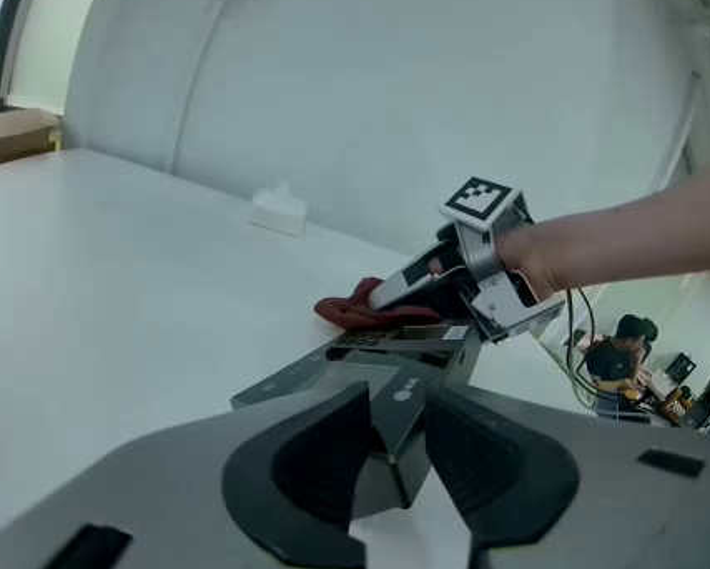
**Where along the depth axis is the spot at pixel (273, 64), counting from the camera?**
43.1 centimeters.

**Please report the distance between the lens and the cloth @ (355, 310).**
25.8 centimeters.

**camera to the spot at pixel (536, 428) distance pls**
6.1 centimeters.

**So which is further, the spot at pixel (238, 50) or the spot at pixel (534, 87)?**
The spot at pixel (534, 87).

